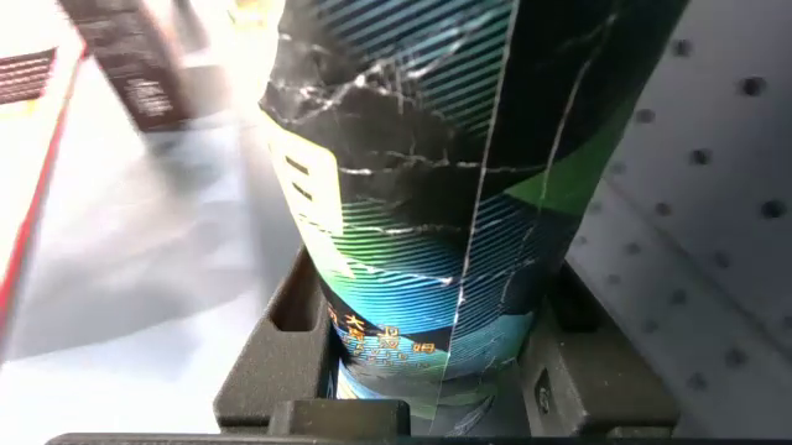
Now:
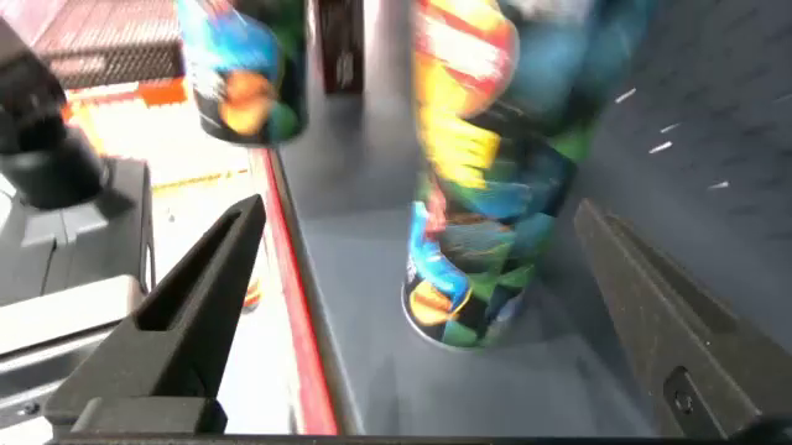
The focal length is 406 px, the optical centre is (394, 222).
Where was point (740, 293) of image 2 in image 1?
out of view
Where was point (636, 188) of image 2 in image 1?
hidden
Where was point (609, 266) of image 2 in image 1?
on the gripper
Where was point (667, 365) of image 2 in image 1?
on the gripper
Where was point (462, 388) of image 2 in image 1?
out of view
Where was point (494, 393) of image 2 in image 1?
out of view
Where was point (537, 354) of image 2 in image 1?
out of view
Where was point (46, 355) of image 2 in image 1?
out of view
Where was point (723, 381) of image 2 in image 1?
on the gripper
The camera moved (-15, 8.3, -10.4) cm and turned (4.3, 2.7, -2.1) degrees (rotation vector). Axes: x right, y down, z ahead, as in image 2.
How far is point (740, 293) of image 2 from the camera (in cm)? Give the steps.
In image 1: out of view, so can't triangulate
Depth by eye ≈ 26.3 cm
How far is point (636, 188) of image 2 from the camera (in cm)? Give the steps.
In image 1: hidden, so can't triangulate
Depth by eye ≈ 33.6 cm
